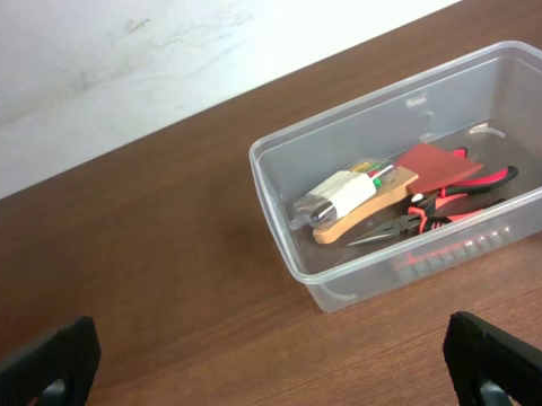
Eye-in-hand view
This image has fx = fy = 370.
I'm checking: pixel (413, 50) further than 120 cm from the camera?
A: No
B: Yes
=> A
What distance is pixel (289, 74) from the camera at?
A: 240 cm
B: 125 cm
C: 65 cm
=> C
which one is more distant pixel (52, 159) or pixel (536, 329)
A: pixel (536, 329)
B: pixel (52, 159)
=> B
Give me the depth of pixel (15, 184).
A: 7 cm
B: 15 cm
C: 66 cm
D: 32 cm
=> C
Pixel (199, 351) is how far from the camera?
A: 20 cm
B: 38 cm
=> B
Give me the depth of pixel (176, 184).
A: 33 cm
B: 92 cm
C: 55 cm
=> C
